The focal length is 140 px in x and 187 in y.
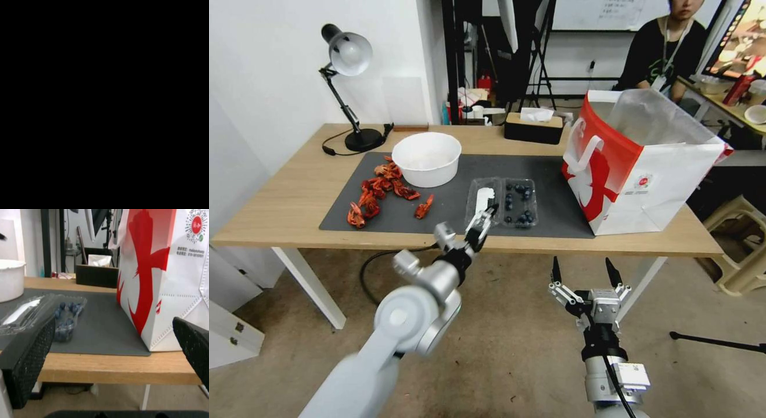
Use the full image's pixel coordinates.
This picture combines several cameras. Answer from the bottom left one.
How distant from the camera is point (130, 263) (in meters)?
0.36

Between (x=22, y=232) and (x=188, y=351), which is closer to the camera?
(x=188, y=351)

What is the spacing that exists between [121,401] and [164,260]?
1.11m

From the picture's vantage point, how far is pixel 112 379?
0.23 m

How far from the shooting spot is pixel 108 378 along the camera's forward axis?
0.765 ft

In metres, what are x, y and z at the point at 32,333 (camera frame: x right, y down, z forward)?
(-0.046, 0.010, 0.087)

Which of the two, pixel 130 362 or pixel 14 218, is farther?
pixel 14 218

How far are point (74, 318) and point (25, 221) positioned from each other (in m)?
0.68

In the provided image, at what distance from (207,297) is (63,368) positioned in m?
0.28

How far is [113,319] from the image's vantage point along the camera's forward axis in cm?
40.9

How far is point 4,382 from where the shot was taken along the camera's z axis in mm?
65

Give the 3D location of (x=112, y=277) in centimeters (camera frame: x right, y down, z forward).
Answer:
(4.0, -13.5, 71.3)

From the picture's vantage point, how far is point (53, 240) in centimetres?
106.1

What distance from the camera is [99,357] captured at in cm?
26.4

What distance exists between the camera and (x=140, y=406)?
3.623ft

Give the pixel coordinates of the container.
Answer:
[65, 320]

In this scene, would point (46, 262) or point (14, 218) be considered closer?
point (14, 218)

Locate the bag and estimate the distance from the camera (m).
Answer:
[177,273], 0.241 m

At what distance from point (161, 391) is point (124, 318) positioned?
3.613 ft
